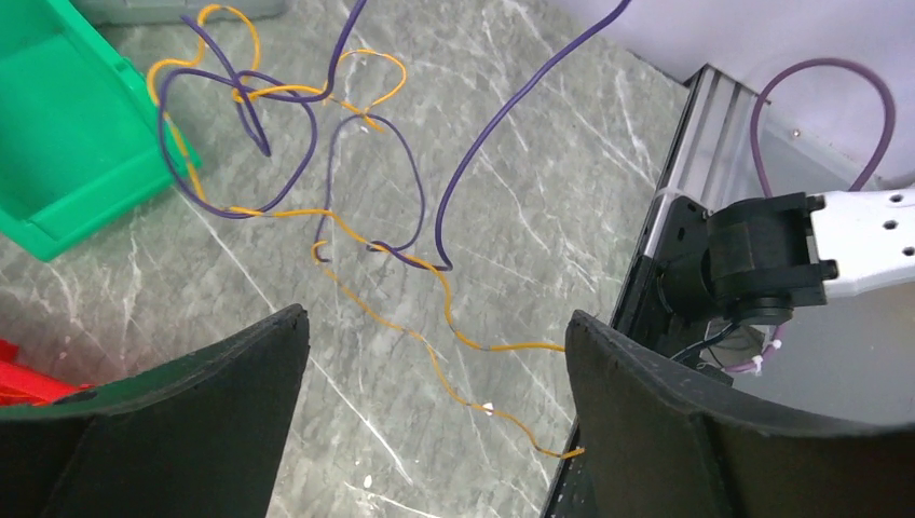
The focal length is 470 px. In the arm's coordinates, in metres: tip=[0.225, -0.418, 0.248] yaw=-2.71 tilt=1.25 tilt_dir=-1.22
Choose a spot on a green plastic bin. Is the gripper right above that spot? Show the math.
Green plastic bin: pixel (84, 169)
Where the gripper would land: (373, 382)
Error right in the picture ≈ -0.230 m
Error up in the picture ≈ 0.148 m
Picture right, in the arm's axes = (cos(yaw), sin(yaw)) = (cos(-2.71), sin(-2.71)) = (-0.908, -0.418)
Picture up, in the arm's axes = (-sin(yaw), cos(yaw)) = (0.418, -0.908)
Move = error right × picture right + error up × picture up = -0.230 × (-0.908, -0.418) + 0.148 × (0.418, -0.908) = (0.271, -0.038) m
Goal = tip + move = (0.225, -0.418) + (0.271, -0.038) = (0.496, -0.456) m
Distance to move = √(0.271² + (-0.038)²) = 0.274 m
Lined up (within 0.02 m)? 0.274 ≥ 0.02, so no
